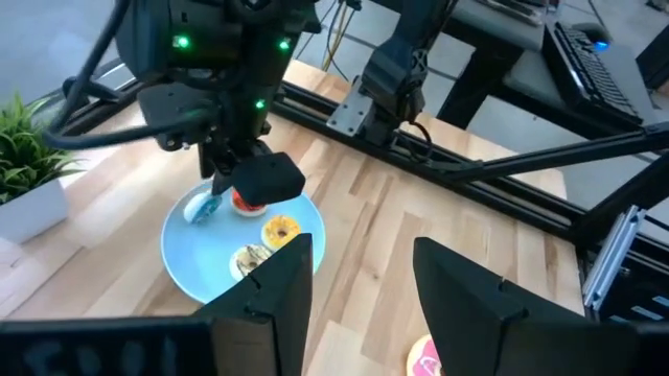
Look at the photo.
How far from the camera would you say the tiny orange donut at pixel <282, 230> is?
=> Around 419 millimetres.
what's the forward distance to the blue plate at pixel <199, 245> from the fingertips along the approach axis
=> Around 248 millimetres.
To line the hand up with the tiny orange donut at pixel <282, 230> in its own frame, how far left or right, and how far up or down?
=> 79 millimetres left / 132 millimetres down.
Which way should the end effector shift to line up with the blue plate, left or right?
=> Left.
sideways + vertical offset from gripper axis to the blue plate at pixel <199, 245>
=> 171 millimetres left / 137 millimetres down.
